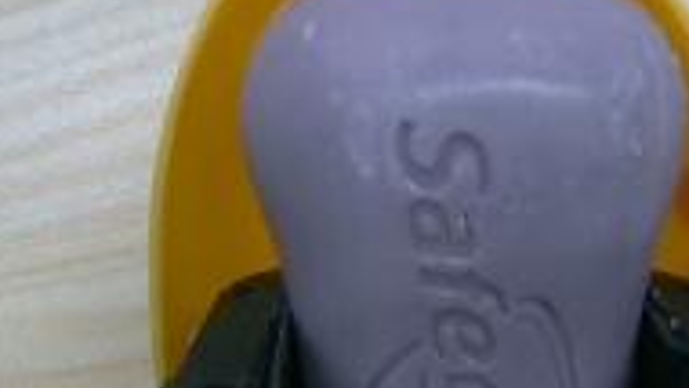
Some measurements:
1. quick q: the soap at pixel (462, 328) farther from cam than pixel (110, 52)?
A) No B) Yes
A
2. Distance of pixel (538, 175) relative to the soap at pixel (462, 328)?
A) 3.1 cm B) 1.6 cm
B
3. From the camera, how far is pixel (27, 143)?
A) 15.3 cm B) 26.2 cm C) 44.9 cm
A
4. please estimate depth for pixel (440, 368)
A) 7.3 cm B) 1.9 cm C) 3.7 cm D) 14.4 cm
A
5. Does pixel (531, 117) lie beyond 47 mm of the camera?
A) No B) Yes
B
